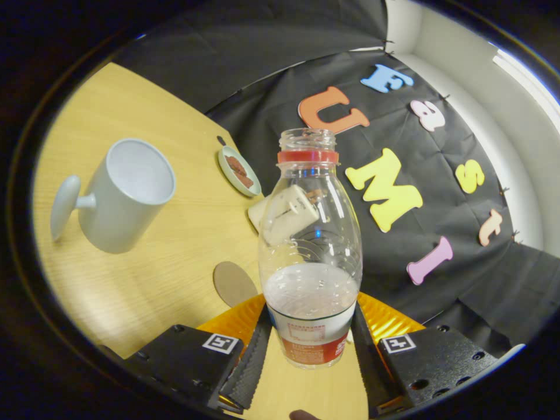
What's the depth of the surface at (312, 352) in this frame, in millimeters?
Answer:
95 mm or so.
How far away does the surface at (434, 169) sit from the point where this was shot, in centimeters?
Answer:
Its depth is about 70.6 cm.
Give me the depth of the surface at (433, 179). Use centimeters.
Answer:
It's roughly 70.5 cm from the lens.
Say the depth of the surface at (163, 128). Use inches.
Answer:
About 16.9 in.
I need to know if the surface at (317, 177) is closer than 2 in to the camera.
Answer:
Nope
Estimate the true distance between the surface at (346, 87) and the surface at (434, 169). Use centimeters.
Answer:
I'd say 70.9 cm.
